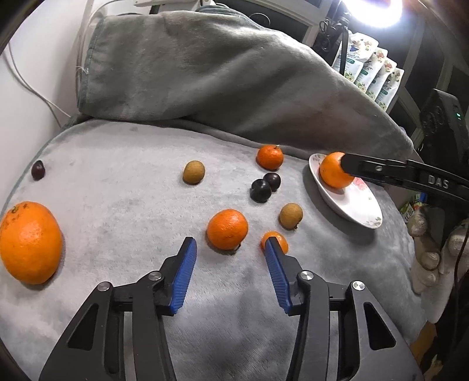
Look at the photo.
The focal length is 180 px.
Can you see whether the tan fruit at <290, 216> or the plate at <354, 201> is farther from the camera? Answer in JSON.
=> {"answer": "plate"}
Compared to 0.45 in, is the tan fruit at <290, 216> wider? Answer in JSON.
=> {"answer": true}
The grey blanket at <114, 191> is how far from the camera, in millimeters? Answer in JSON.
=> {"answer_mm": 162}
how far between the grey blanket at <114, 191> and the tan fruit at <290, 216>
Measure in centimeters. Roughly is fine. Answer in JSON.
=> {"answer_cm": 19}
